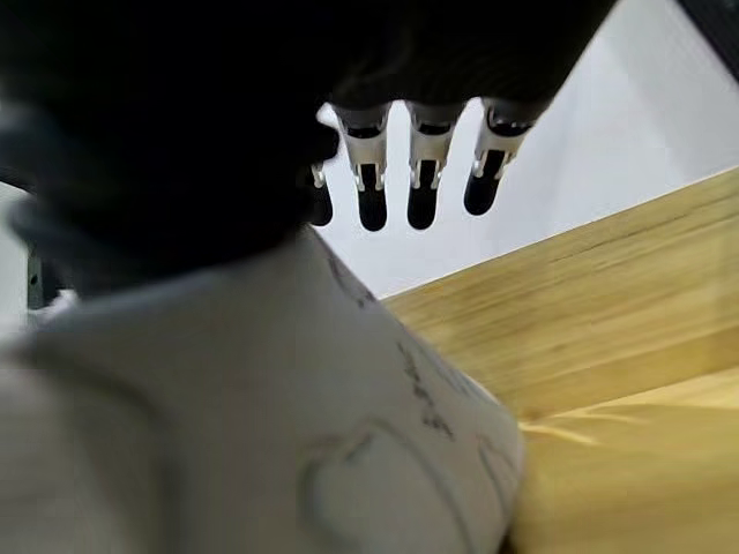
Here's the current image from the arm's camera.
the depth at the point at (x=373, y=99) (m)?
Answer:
About 0.077 meters.
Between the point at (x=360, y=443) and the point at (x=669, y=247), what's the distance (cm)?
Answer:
About 17.9 centimeters.
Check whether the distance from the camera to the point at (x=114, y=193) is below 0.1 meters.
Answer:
Yes.
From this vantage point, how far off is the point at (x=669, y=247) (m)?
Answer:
About 0.163 meters.
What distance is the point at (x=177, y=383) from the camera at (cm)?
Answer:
About 5.1 centimeters.
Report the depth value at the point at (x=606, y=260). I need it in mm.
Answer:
About 171 millimeters.
